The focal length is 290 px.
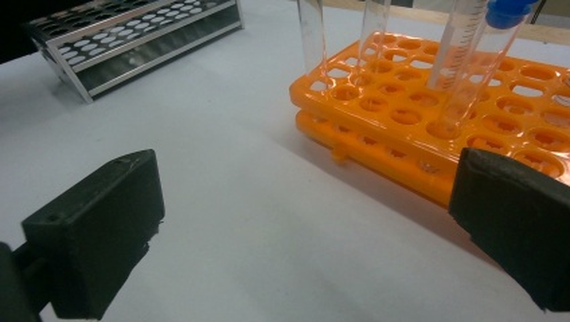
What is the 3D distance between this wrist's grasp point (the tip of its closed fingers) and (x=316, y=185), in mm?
100

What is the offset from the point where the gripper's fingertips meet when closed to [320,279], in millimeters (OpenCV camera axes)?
(11, 60, 49)

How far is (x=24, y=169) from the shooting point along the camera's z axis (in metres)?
0.263

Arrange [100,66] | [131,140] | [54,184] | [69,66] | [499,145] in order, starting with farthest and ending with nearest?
[100,66]
[69,66]
[131,140]
[54,184]
[499,145]

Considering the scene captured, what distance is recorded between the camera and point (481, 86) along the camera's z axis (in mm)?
136

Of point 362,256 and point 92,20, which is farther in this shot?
point 92,20

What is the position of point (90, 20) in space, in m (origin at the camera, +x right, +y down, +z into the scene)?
(-0.212, -0.154, 0.318)

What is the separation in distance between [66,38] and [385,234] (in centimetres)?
34.9

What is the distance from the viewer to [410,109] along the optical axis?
0.595 feet

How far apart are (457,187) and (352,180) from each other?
13.0cm

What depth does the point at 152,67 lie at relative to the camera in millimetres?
383

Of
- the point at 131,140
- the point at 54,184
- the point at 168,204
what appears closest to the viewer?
the point at 168,204

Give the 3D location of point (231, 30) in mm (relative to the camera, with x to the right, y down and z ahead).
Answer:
(-80, -199, 444)

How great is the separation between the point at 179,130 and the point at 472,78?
9.27 inches

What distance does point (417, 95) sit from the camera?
7.64 inches

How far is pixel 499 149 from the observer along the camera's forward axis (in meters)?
0.150

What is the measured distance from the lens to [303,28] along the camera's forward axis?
0.187 meters

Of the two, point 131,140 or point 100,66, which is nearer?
point 131,140

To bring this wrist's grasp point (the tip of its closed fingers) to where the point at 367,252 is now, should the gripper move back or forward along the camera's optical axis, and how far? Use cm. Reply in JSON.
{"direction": "forward", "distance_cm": 5.7}

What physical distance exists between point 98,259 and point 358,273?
135mm

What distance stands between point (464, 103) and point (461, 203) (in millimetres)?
89

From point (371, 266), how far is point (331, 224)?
0.114ft

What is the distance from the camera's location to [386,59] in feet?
0.746

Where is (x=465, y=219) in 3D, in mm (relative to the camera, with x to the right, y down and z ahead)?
(50, 16, 80)

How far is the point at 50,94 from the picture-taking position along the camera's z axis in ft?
1.192

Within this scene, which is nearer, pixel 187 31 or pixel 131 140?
pixel 131 140

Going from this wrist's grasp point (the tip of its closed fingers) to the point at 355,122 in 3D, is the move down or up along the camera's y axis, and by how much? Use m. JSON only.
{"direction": "up", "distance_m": 0.031}
